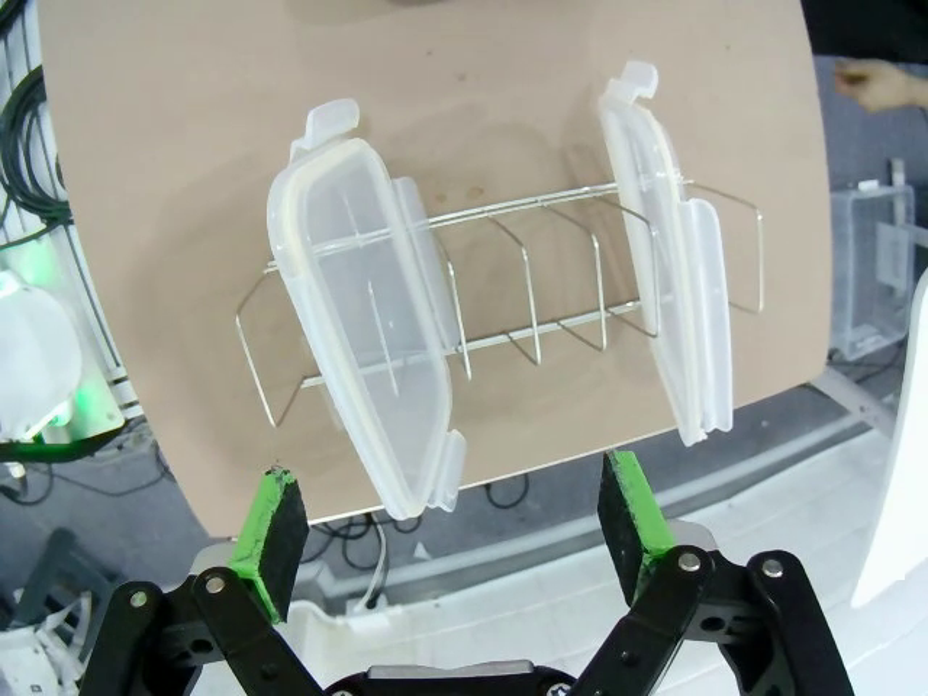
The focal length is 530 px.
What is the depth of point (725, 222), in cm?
36.8
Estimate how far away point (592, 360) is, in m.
0.39
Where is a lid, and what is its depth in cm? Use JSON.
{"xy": [353, 247], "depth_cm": 24.6}
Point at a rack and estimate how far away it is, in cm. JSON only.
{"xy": [545, 203], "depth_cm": 34.2}
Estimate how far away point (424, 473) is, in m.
0.29
